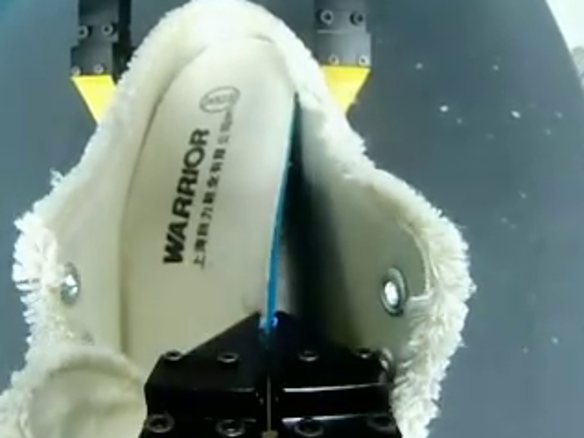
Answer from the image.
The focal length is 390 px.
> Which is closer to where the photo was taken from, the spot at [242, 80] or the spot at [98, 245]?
the spot at [98, 245]
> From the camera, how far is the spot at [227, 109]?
127 mm
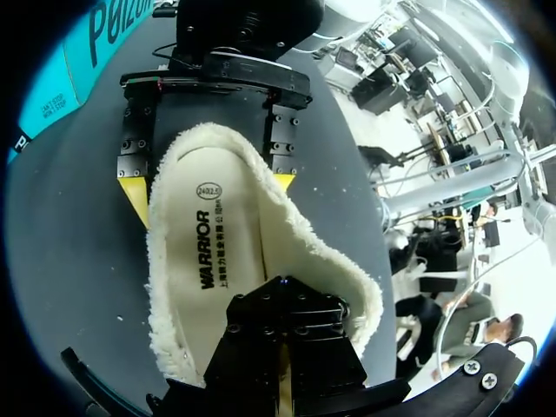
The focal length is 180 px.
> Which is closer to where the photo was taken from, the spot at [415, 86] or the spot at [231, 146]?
the spot at [231, 146]
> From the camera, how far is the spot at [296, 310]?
73 mm
